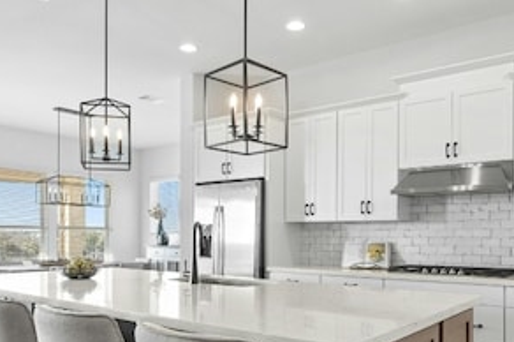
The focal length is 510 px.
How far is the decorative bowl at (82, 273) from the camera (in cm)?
321.1
